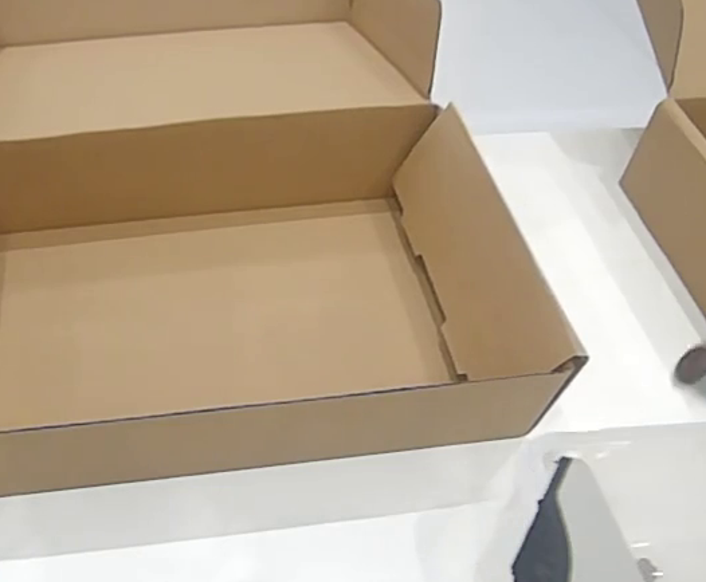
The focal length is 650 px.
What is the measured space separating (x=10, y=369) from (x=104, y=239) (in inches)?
4.46

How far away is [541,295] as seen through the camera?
34.7 centimetres

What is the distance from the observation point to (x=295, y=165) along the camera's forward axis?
441 mm

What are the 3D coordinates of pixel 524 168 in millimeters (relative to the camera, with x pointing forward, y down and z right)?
(534, -85, 120)

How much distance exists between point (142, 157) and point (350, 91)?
0.476 ft

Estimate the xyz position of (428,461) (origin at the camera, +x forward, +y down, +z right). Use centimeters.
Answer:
(34.8, 8.9, 4.1)

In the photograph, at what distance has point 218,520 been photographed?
30.1 centimetres

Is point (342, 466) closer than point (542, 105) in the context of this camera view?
Yes

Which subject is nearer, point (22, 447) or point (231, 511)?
point (22, 447)

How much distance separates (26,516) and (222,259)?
0.666 feet

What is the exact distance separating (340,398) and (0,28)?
413 mm

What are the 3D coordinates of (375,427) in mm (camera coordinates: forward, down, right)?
(319, 65, 12)

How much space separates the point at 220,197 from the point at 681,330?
11.62 inches

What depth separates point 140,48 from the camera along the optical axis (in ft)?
1.66

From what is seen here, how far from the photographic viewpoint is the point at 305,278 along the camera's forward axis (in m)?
0.42

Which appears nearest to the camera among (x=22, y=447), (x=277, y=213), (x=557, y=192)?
(x=22, y=447)

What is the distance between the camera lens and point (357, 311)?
16.10 inches

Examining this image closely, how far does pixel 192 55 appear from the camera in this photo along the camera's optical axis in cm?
50.5

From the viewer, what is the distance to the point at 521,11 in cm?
171.5

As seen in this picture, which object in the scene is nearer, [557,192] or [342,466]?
[342,466]

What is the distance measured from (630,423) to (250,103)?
29.6 cm

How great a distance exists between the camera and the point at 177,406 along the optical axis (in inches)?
13.35

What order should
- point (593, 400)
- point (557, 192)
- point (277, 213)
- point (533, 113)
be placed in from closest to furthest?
point (593, 400), point (277, 213), point (557, 192), point (533, 113)
